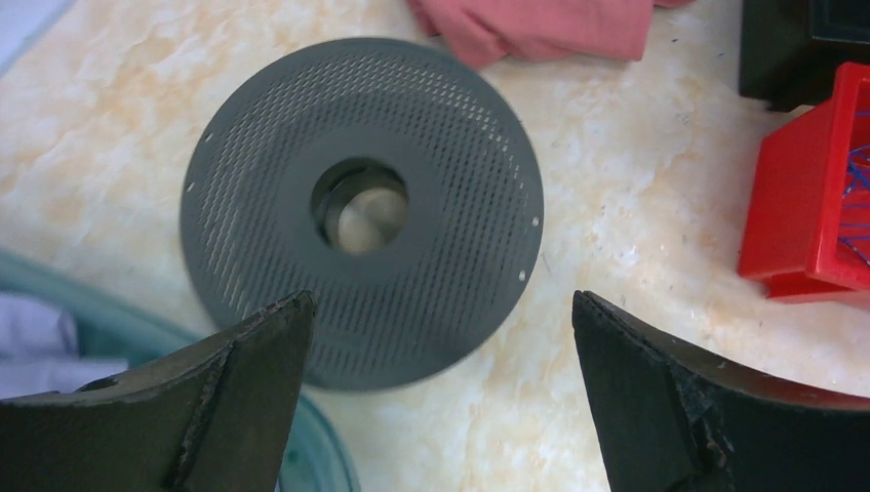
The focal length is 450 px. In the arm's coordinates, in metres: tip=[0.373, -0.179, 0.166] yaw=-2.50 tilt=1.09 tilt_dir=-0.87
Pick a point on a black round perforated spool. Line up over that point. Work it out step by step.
Black round perforated spool: pixel (372, 99)
Going straight down, the gripper lands at: (459, 318)
Error right in the image ≈ -0.048 m
Error up in the image ≈ 0.122 m
Image right, in the arm's axes = (cos(yaw), sin(yaw)) = (cos(-2.50), sin(-2.50)) = (-0.801, -0.598)
Image up, in the arm's axes = (-sin(yaw), cos(yaw)) = (0.598, -0.801)
Move = error right × image right + error up × image up = -0.048 × (-0.801, -0.598) + 0.122 × (0.598, -0.801) = (0.111, -0.069) m
New position = tip + move = (0.373, -0.179) + (0.111, -0.069) = (0.484, -0.248) m
Length of the move = √(0.111² + (-0.069)²) = 0.131 m
Lined up before moving (within 0.02 m)? 0.131 ≥ 0.02, so no
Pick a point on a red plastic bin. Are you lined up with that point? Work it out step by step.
Red plastic bin: pixel (795, 258)
Going straight down, the gripper lands at: (459, 318)
Error right in the image ≈ 0.183 m
Error up in the image ≈ 0.033 m
Image right, in the arm's axes = (cos(yaw), sin(yaw)) = (cos(-2.50), sin(-2.50)) = (-0.801, -0.598)
Image up, in the arm's axes = (-sin(yaw), cos(yaw)) = (0.598, -0.801)
Move = error right × image right + error up × image up = 0.183 × (-0.801, -0.598) + 0.033 × (0.598, -0.801) = (-0.127, -0.136) m
New position = tip + move = (0.373, -0.179) + (-0.127, -0.136) = (0.246, -0.315) m
Length of the move = √((-0.127)² + (-0.136)²) = 0.186 m
Lined up (within 0.02 m)? 0.186 ≥ 0.02, so no
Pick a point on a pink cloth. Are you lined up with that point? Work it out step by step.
Pink cloth: pixel (532, 30)
Going straight down, the gripper lands at: (459, 318)
Error right in the image ≈ 0.047 m
Error up in the image ≈ 0.187 m
Image right, in the arm's axes = (cos(yaw), sin(yaw)) = (cos(-2.50), sin(-2.50)) = (-0.801, -0.598)
Image up, in the arm's axes = (-sin(yaw), cos(yaw)) = (0.598, -0.801)
Move = error right × image right + error up × image up = 0.047 × (-0.801, -0.598) + 0.187 × (0.598, -0.801) = (0.074, -0.178) m
New position = tip + move = (0.373, -0.179) + (0.074, -0.178) = (0.447, -0.357) m
Length of the move = √(0.074² + (-0.178)²) = 0.193 m
Lined up (within 0.02 m)? 0.193 ≥ 0.02, so no
